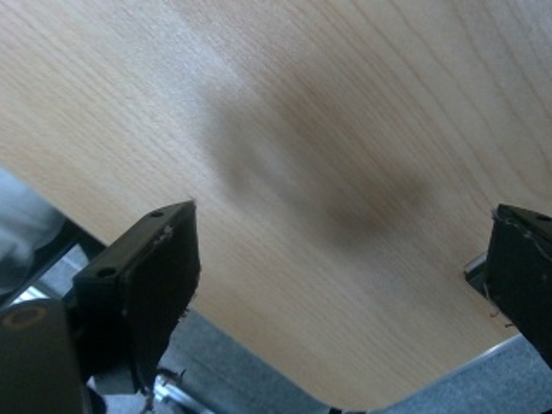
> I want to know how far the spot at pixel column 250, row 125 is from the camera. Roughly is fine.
Its depth is about 11 cm.
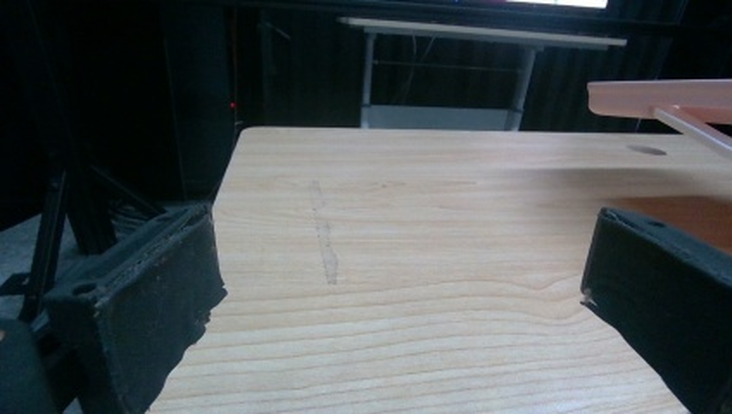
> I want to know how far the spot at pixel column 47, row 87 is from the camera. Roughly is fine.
Its depth is about 67 cm.
